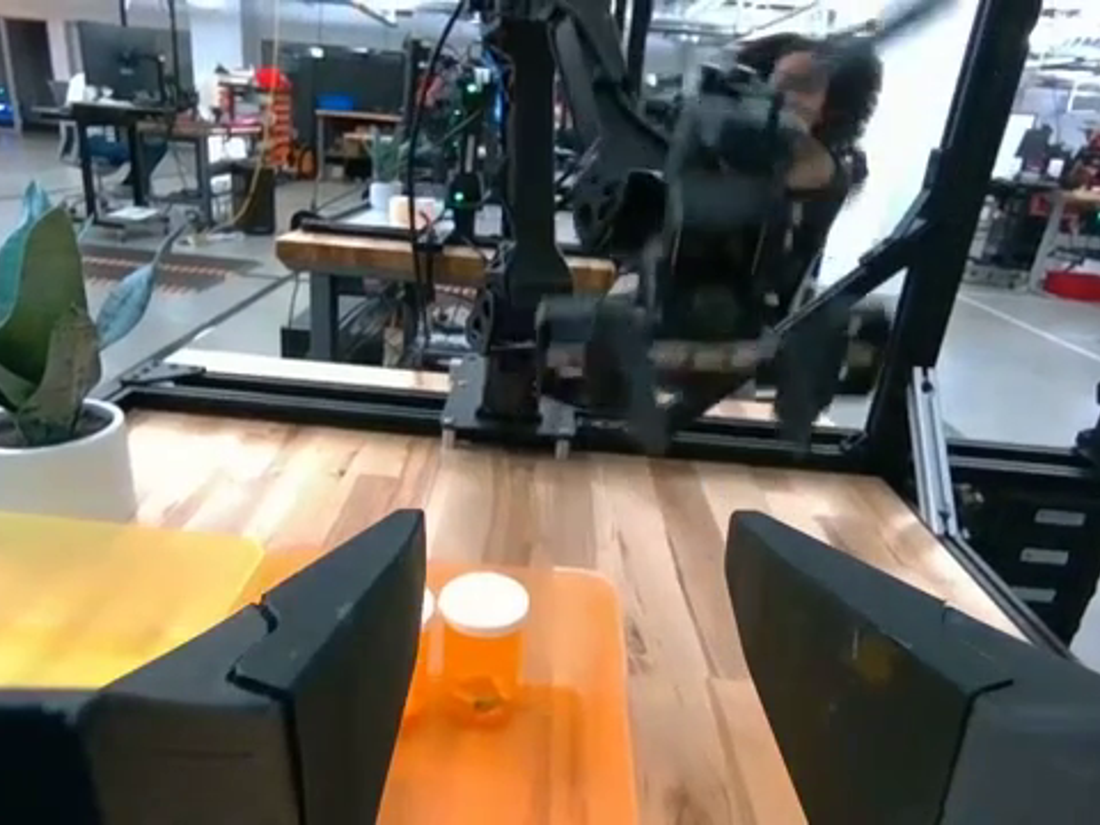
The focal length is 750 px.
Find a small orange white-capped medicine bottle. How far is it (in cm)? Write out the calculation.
Location: (484, 599)
Endpoints: (483, 574), (483, 720)
Span in pixels = 720 - 574 = 146 px
True span: about 8.0 cm
Distance = focal length * true span / span in pixels = 750 * 8.0 / 146 = 41.1 cm
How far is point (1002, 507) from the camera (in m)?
0.726
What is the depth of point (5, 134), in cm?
510.3
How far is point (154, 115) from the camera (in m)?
4.752
